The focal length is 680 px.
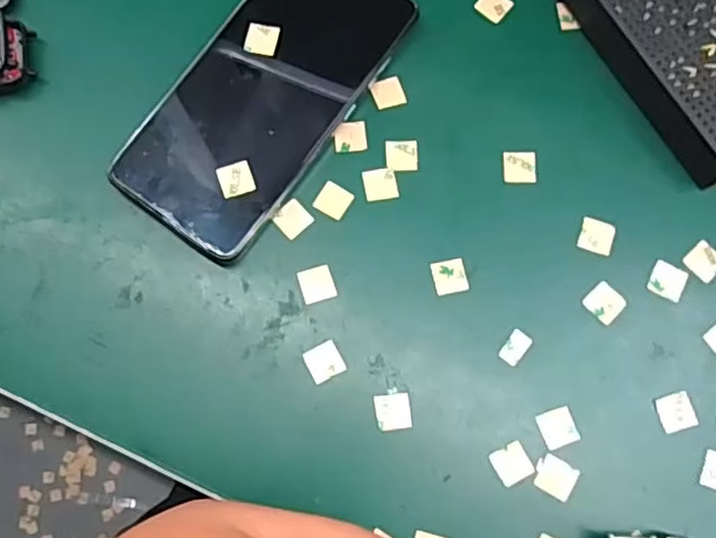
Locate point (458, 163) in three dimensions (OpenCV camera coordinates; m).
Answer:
(0.049, -0.052, 0.340)

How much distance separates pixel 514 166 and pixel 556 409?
0.117 meters

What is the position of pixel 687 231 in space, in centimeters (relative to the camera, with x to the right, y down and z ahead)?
(15.7, -1.8, 34.1)

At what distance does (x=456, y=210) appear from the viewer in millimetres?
335

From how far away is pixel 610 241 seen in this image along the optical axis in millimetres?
335

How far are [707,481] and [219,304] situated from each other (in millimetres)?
232

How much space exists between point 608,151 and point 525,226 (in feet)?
0.188

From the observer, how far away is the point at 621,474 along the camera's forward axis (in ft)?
1.030

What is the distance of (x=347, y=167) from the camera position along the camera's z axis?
0.336 meters

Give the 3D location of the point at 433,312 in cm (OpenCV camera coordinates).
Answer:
(3.5, 2.0, 32.4)

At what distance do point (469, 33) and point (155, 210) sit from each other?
18.5cm

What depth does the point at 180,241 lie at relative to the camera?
0.322 metres

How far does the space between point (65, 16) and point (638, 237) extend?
0.312m

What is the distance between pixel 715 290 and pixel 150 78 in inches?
11.75

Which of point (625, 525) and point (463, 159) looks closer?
point (625, 525)

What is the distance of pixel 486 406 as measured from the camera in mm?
316

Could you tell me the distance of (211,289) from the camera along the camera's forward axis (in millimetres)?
318

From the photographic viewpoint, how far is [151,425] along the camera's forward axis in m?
0.304

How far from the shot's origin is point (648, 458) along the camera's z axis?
1.040 ft

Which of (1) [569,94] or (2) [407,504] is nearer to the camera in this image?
(2) [407,504]
